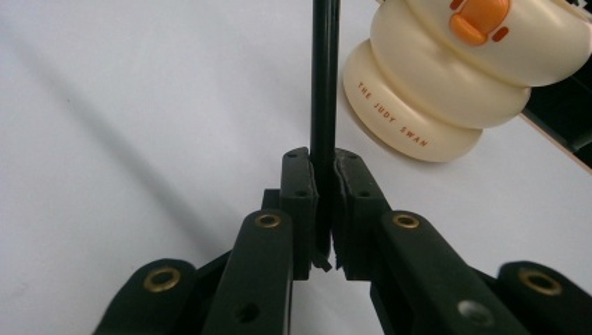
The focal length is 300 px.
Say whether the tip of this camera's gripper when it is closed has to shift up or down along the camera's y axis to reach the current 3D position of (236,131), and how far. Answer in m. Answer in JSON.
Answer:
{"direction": "up", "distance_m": 0.024}

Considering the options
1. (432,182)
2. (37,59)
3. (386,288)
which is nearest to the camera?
(386,288)

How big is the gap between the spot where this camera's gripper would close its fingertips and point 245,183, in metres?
0.04

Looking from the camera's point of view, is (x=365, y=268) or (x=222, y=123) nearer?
(x=365, y=268)

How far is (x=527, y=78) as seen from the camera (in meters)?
0.14

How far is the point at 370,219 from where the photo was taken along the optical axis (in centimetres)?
6.6

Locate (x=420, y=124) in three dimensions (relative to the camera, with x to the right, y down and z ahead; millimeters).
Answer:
(68, -23, 165)

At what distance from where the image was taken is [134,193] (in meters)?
0.11

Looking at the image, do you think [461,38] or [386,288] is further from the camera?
[461,38]

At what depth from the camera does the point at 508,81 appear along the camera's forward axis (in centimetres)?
14.4

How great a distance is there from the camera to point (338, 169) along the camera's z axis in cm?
8.0

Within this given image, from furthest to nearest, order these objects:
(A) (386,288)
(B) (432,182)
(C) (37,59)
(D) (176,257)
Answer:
1. (B) (432,182)
2. (C) (37,59)
3. (D) (176,257)
4. (A) (386,288)

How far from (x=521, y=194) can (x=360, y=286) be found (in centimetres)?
18.3

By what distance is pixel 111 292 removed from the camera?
0.297 feet

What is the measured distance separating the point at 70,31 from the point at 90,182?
0.274ft

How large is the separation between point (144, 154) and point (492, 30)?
0.15 meters

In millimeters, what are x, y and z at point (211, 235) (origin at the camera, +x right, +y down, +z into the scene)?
(-31, 25, 113)

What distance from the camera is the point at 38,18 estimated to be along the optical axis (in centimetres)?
13.7

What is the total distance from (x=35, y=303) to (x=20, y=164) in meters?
0.05

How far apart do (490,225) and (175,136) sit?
19.0cm

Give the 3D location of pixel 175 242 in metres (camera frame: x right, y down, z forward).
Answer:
(-0.042, 0.026, 0.106)

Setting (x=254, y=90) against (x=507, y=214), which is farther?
(x=507, y=214)

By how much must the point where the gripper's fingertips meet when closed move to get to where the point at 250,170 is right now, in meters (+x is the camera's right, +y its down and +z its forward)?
(-0.029, -0.005, 0.025)

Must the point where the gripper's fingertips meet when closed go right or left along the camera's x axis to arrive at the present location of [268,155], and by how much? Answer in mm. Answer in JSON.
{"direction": "left", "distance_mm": 22}

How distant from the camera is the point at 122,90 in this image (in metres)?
0.13

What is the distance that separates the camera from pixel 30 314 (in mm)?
81

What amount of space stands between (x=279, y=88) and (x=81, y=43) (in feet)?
0.33
